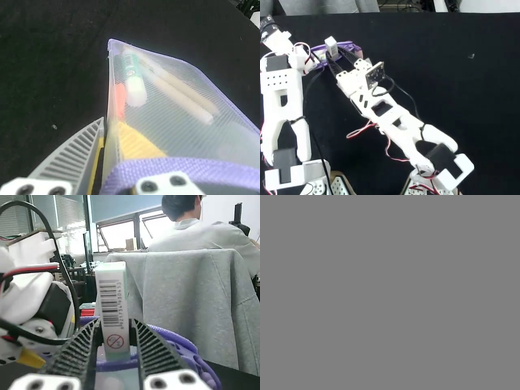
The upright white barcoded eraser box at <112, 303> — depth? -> 4.5 in
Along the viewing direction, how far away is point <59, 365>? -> 3.3 in
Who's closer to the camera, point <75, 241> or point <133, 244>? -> point <133, 244>
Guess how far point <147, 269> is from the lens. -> 22.5 in
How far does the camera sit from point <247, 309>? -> 18.6 in
